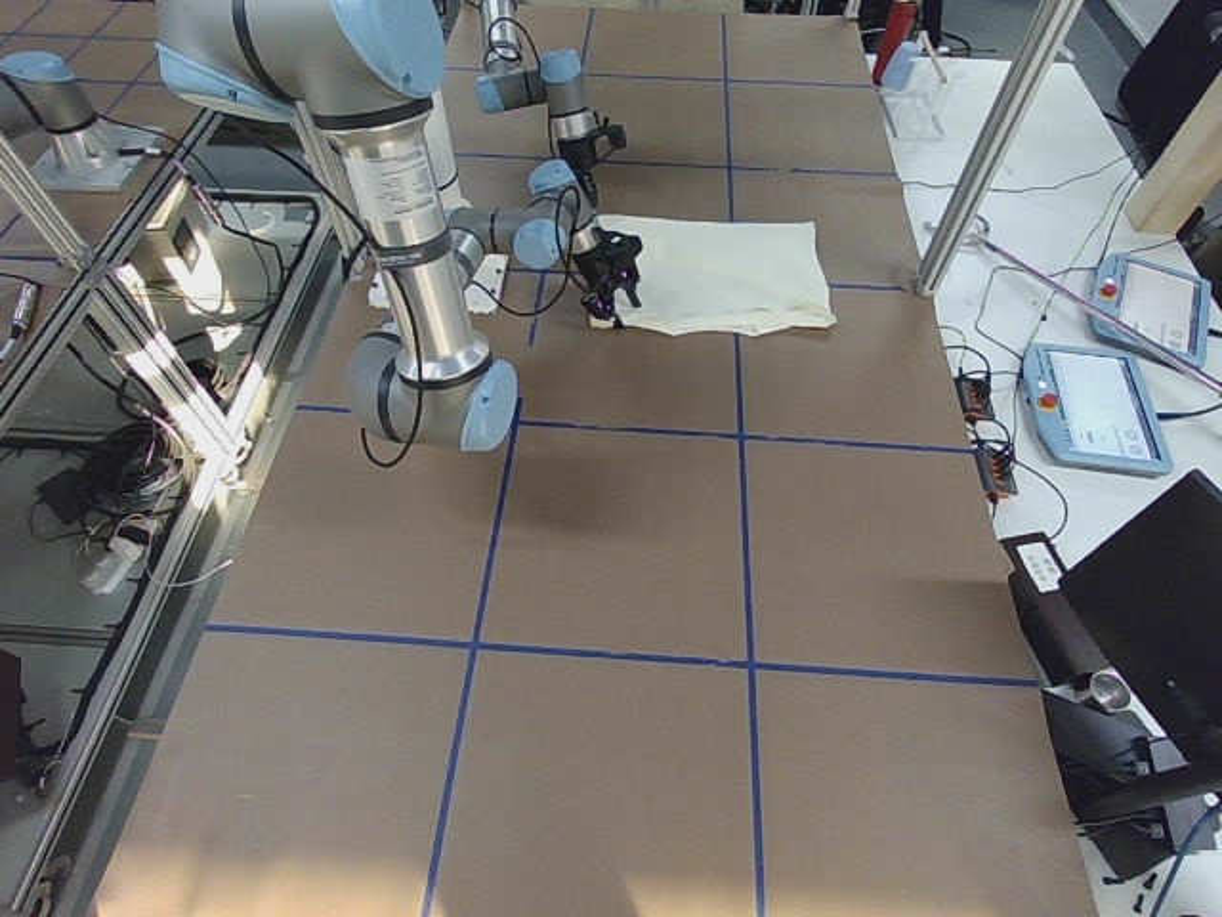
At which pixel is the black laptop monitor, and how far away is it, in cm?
(1148, 598), 86.6 cm
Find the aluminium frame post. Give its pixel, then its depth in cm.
(1043, 37), 102.1 cm
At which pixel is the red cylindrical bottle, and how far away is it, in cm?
(898, 29), 198.1 cm
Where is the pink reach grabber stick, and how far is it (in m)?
(980, 237), 1.685 m
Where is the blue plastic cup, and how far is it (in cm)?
(898, 65), 194.7 cm
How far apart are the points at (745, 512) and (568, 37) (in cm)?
163.3
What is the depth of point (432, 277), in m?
0.763
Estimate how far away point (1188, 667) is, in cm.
84.2
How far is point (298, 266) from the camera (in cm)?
254.6
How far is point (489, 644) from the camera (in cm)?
102.1
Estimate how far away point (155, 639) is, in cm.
183.1
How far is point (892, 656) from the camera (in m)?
1.013
